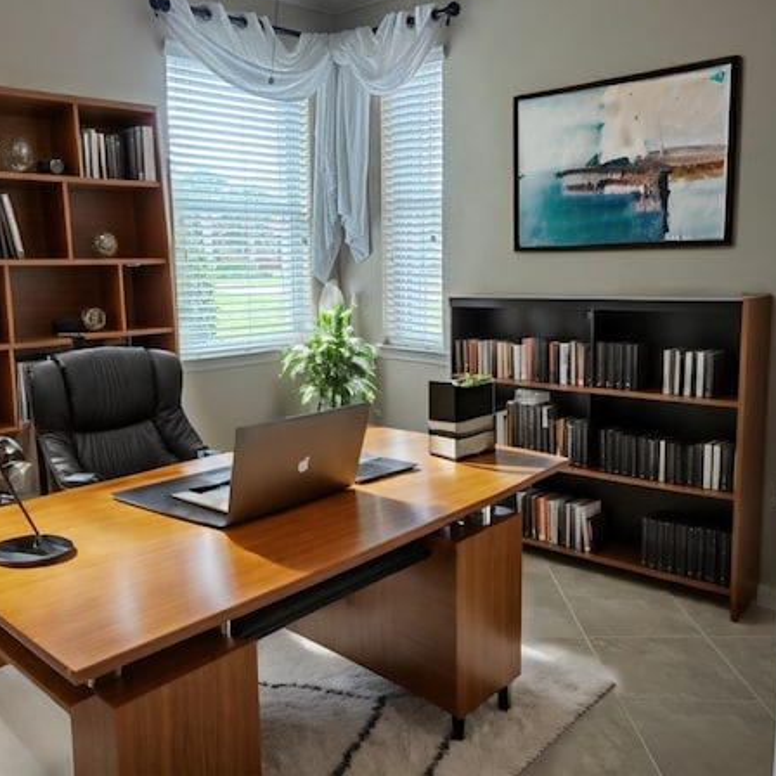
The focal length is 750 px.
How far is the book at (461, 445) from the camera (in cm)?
245.9
